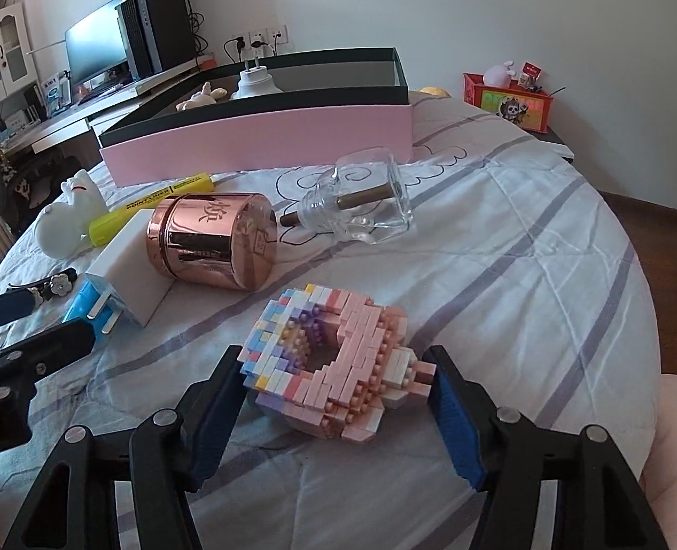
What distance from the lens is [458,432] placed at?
7.8 cm

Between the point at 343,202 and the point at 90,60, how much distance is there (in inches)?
72.64

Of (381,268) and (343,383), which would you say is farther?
(381,268)

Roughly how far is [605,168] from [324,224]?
1811 mm

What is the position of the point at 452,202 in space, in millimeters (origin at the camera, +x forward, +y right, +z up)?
(186, 68, 43)

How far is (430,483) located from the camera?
0.085 m

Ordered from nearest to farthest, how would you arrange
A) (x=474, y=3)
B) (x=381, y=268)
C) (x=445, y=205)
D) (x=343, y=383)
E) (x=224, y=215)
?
(x=343, y=383)
(x=224, y=215)
(x=381, y=268)
(x=445, y=205)
(x=474, y=3)

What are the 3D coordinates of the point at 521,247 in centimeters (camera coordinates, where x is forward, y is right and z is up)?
(15.4, 9.7, 1.4)

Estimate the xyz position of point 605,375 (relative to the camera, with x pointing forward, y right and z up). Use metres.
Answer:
(0.098, 0.110, -0.042)

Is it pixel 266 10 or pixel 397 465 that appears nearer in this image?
pixel 397 465

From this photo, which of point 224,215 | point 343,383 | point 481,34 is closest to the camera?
point 343,383

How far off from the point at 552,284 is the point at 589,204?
0.321 ft

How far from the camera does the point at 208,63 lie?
1.133 m

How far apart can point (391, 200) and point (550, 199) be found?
0.114 meters

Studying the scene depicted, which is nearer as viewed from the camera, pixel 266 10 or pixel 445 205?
pixel 445 205

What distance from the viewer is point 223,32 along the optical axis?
1.097 m

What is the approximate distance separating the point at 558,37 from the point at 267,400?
5.228ft

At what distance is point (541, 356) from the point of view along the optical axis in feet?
0.363

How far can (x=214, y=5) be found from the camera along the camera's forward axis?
99.7cm

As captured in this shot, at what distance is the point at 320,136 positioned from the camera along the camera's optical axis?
0.722 ft

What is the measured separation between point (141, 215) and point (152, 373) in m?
0.082

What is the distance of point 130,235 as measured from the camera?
0.454 feet

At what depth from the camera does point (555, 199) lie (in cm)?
18.1
